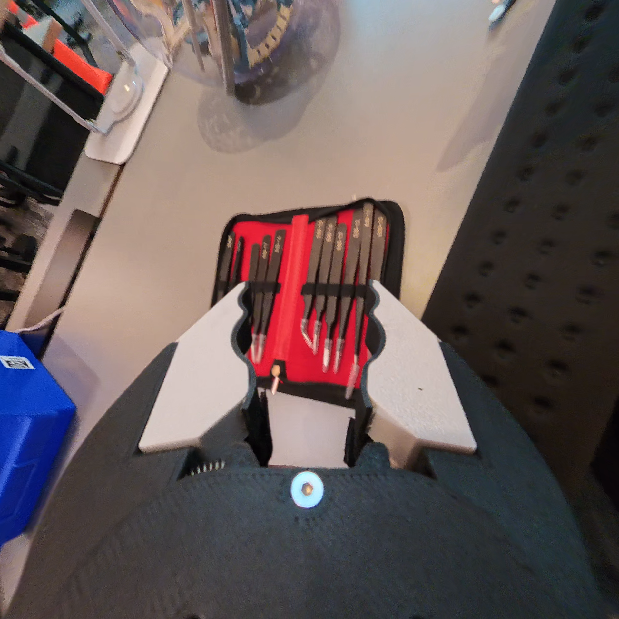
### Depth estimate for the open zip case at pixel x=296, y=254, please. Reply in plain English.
In camera coordinates, the open zip case at pixel x=296, y=254 has a depth of 238 millimetres.

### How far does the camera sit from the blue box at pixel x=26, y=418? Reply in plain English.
The range from the camera to the blue box at pixel x=26, y=418 is 299 millimetres.

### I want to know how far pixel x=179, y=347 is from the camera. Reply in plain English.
Pixel x=179, y=347 lies at roughly 88 millimetres from the camera.

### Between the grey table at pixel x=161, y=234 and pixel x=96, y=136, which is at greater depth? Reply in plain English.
Of the grey table at pixel x=161, y=234 and pixel x=96, y=136, the more distant from the viewpoint is pixel x=96, y=136.

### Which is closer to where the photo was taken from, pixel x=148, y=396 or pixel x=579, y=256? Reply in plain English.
Weighing pixel x=148, y=396 against pixel x=579, y=256 for camera distance, the nearer is pixel x=148, y=396.

